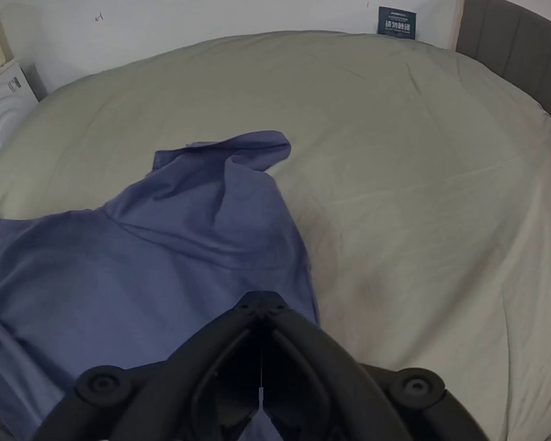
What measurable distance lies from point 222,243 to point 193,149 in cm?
11.2

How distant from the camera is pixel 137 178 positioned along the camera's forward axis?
0.24 metres

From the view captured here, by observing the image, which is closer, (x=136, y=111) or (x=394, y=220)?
(x=394, y=220)

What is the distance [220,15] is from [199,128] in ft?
2.40

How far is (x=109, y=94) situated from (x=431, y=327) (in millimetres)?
765

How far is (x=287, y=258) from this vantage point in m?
0.17

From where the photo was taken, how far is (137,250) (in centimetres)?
17.7

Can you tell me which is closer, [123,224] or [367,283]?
[367,283]

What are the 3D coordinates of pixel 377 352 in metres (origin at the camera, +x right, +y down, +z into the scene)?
(0.074, 0.096, 0.137)

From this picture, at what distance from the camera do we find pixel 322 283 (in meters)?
0.17

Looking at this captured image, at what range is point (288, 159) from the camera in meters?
0.24

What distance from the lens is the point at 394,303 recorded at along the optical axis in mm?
154

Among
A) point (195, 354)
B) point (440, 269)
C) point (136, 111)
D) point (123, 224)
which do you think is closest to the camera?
point (195, 354)

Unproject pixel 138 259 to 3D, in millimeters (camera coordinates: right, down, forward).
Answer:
(-118, 37, 173)

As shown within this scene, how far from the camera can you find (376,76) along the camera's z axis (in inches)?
13.73

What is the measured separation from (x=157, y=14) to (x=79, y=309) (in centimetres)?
103.4

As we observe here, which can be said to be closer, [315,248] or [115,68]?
[315,248]

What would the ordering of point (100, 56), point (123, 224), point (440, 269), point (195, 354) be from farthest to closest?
point (100, 56), point (123, 224), point (440, 269), point (195, 354)

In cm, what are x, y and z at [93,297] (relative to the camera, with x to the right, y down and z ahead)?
(-16.2, 7.6, 15.6)

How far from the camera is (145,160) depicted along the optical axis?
257 millimetres

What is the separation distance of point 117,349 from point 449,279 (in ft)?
0.93

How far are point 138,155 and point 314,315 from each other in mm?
287

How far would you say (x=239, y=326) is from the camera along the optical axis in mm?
78
